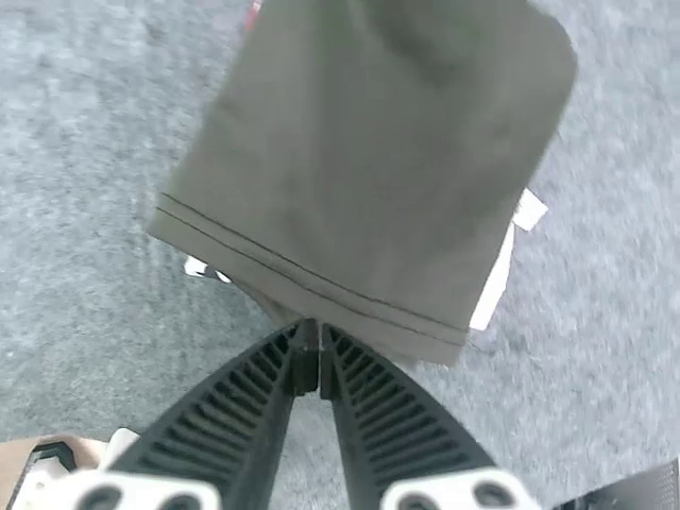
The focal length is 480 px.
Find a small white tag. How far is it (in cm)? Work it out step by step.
Location: (529, 211)
Endpoints: (517, 224), (537, 198)
Size in pixels = sqrt((537 - 517)^2 + (224 - 198)^2) = 33 px
Actual size ≈ 1.5 cm
Distance from the camera = focal length * actual size / size in pixels = 480 * 1.5 / 33 = 21.8 cm
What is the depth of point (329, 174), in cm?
21.0
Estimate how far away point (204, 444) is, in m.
0.086
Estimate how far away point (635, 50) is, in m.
0.317
